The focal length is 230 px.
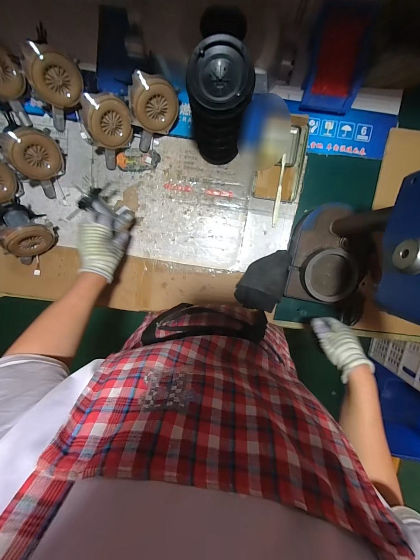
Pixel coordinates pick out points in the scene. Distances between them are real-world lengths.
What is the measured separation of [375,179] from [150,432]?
29.18 inches

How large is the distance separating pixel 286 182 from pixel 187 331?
464 mm

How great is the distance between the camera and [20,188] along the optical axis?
1.928 feet

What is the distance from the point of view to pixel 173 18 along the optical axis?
49.6cm

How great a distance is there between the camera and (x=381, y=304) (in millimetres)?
330

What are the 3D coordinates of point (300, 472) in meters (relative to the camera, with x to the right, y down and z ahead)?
(0.063, 0.134, 0.157)

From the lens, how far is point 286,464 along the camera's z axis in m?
0.159

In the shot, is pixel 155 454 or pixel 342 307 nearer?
pixel 155 454

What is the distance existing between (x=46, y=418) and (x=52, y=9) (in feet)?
2.940

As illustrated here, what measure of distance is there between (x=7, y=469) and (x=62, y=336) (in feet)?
0.854

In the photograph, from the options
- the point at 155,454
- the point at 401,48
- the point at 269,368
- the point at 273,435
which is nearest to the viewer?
the point at 155,454

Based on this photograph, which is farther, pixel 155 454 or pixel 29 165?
pixel 29 165

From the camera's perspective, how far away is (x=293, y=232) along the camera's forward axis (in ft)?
1.997

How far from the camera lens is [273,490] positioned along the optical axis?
14.7cm

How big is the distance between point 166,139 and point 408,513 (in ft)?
2.524

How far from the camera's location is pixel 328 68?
0.512 metres

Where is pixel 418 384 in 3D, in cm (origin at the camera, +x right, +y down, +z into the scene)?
(94.3, 47.4, 101.8)

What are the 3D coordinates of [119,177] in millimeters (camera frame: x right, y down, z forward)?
(-238, -271, 597)

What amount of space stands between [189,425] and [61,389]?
13.0cm

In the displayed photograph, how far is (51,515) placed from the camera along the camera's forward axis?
4.78 inches

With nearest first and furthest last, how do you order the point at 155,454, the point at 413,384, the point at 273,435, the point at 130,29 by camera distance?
the point at 155,454
the point at 273,435
the point at 130,29
the point at 413,384

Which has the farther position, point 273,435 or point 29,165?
point 29,165

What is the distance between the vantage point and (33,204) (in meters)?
0.620
